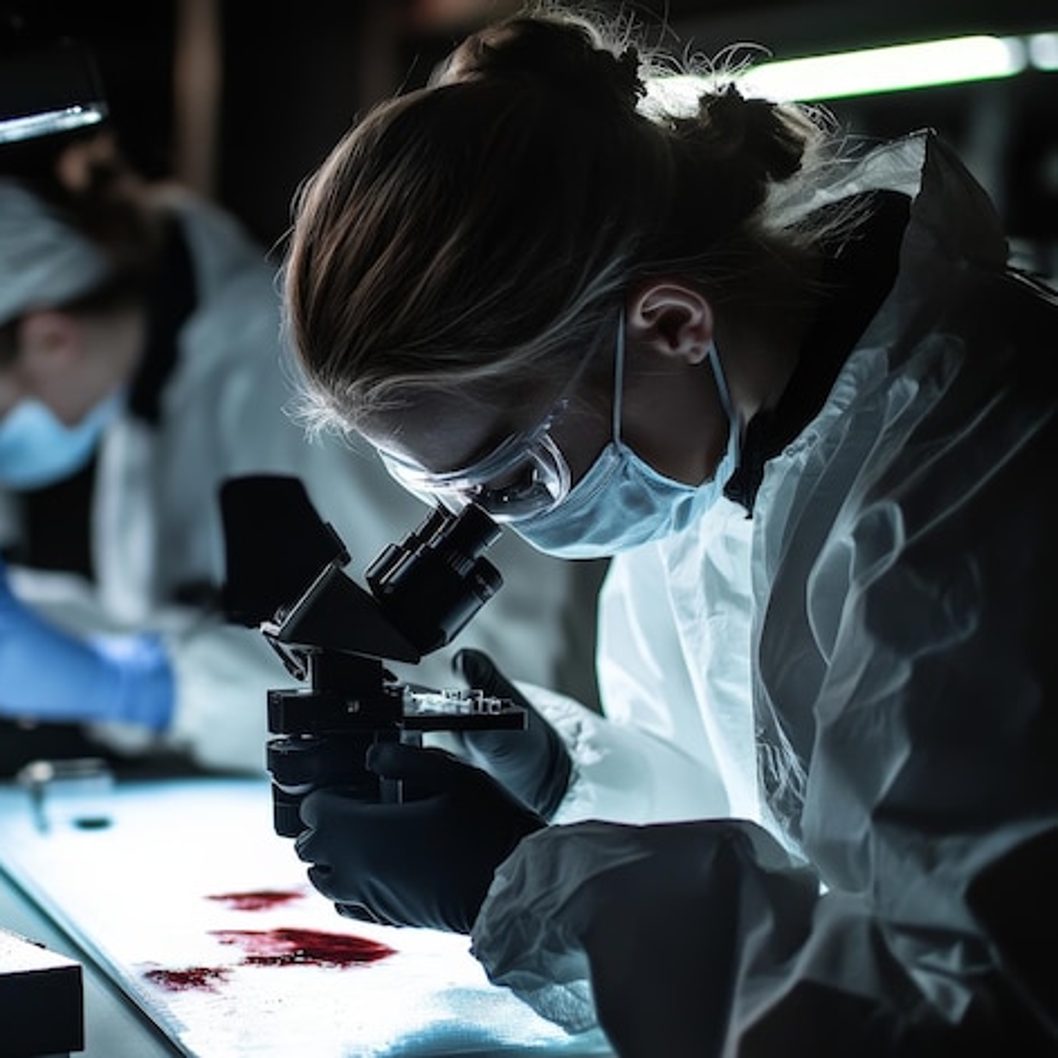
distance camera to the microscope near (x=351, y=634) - 1.33 m
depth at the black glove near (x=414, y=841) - 1.34 m
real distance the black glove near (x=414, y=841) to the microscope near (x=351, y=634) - 0.12 m
